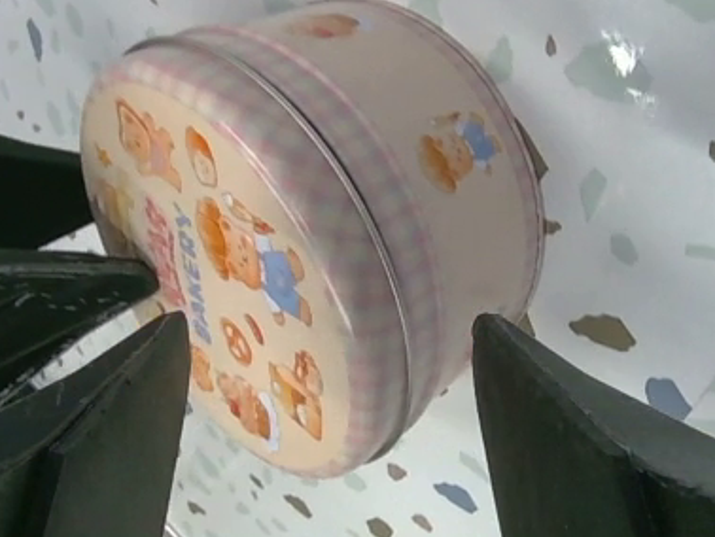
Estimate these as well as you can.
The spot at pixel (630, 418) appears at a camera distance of 9.3 cm.
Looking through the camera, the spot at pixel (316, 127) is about 16.7 cm away.
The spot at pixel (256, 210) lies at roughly 17.1 cm from the camera.
